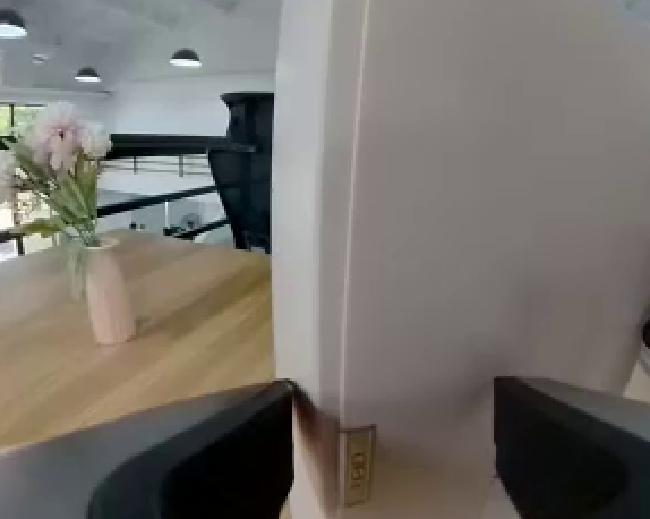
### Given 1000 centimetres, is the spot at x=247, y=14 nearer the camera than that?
yep

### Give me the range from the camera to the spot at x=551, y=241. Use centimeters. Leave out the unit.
9.3

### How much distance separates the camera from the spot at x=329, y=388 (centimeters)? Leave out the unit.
8.4

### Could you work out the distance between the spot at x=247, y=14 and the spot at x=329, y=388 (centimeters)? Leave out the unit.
693.5

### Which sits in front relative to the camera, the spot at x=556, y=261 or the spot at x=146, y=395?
spot at x=556, y=261

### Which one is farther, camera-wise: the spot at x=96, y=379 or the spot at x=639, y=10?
spot at x=639, y=10

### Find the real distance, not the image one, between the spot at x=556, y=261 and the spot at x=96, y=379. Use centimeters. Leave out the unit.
44.6

